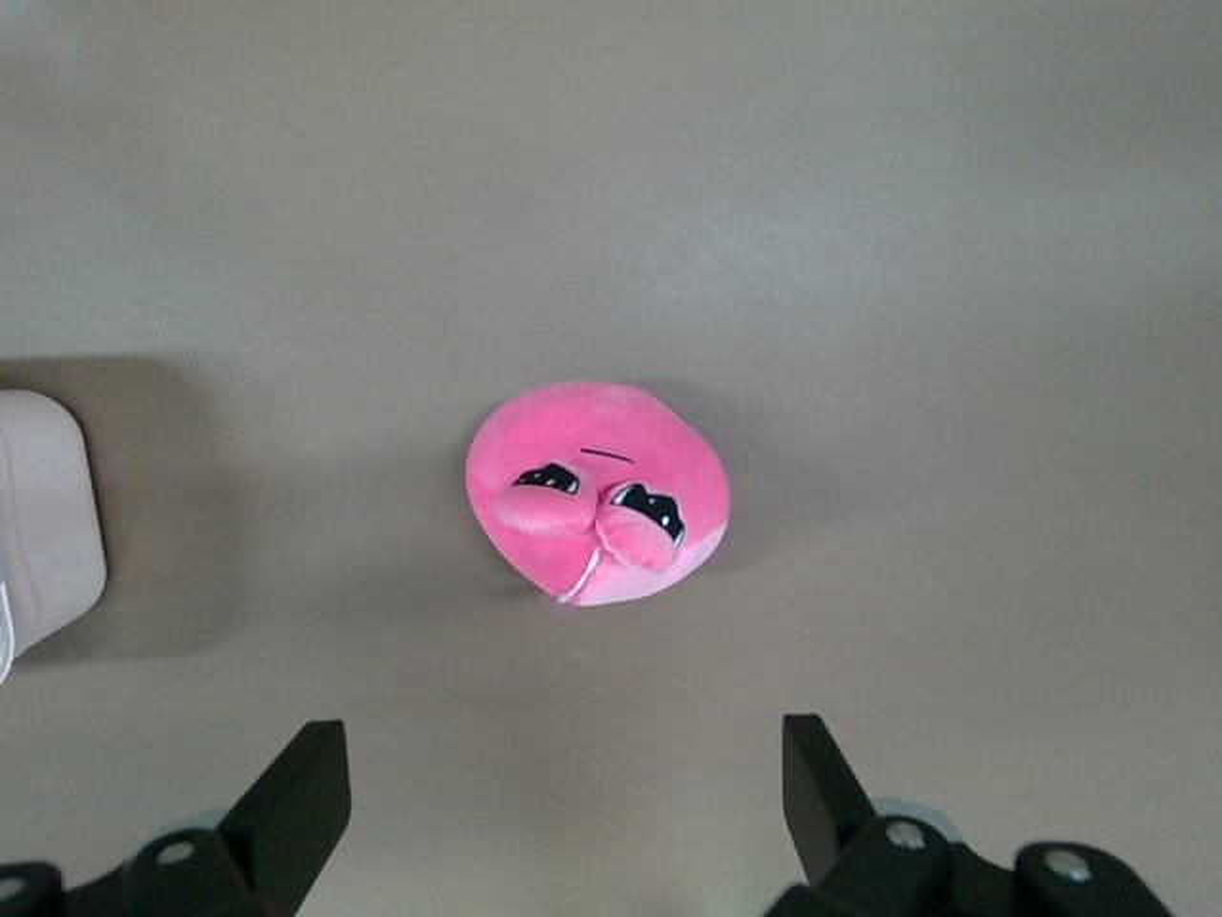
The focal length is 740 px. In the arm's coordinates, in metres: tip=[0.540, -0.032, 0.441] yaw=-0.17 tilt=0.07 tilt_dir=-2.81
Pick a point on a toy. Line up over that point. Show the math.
Toy: at (600, 495)
Where the gripper would land: (621, 493)
Error right in the image ≈ -0.013 m
Error up in the image ≈ -0.004 m
Image right, in the arm's axes = (cos(yaw), sin(yaw)) = (cos(-0.17), sin(-0.17)) = (0.986, -0.169)
Image up, in the arm's axes = (-sin(yaw), cos(yaw)) = (0.169, 0.986)
Move = error right * image right + error up * image up = -0.013 * (0.986, -0.169) + (-0.004) * (0.169, 0.986) = (-0.013, -0.002) m
New position = tip + move = (0.540, -0.032) + (-0.013, -0.002) = (0.527, -0.034) m
Distance to move = sqrt((-0.013)^2 + (-0.002)^2) = 0.013 m
Already lined up (within 0.02 m)? 0.013 < 0.02, so yes
